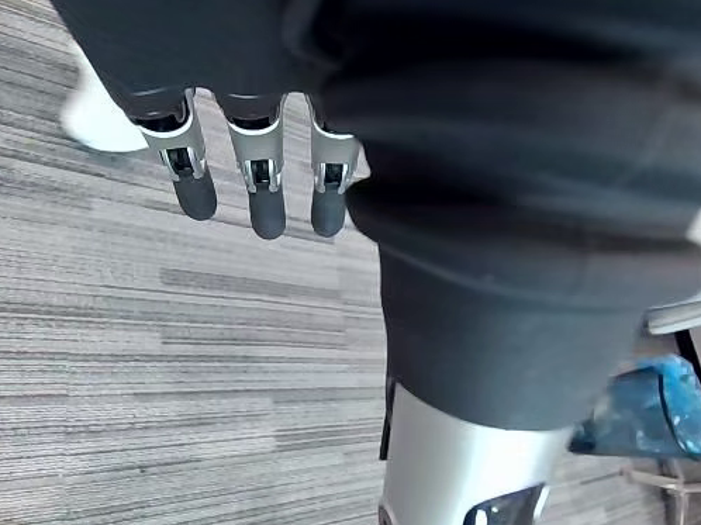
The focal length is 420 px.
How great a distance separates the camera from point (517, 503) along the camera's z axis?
0.079 meters

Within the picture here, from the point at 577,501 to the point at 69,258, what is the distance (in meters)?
1.185

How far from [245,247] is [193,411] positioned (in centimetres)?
27.4

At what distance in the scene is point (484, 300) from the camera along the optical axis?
61 millimetres

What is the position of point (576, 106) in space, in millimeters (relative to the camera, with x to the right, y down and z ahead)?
(25, -17, 48)

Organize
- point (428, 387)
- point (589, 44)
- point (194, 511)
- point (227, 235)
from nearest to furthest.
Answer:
point (589, 44)
point (428, 387)
point (194, 511)
point (227, 235)

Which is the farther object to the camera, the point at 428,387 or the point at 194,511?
the point at 194,511

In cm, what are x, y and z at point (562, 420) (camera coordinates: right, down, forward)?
(3.7, 2.7, 7.2)

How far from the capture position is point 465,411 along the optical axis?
0.234 feet

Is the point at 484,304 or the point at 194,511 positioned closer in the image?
the point at 484,304

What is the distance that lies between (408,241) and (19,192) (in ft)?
2.197

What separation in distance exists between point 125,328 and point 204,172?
50.5 cm

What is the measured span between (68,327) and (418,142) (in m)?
0.624

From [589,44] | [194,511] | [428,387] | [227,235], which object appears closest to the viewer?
[589,44]

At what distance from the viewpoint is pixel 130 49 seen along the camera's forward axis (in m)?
0.079

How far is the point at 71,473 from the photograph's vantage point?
0.503 meters

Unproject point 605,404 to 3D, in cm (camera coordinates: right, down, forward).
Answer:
(64.6, 36.1, 105.9)

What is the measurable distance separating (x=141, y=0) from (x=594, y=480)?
1.347 metres

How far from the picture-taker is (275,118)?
137mm

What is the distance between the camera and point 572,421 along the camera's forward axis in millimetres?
74

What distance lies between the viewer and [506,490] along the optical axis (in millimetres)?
76

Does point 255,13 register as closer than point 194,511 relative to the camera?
Yes

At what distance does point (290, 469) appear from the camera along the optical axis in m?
0.650
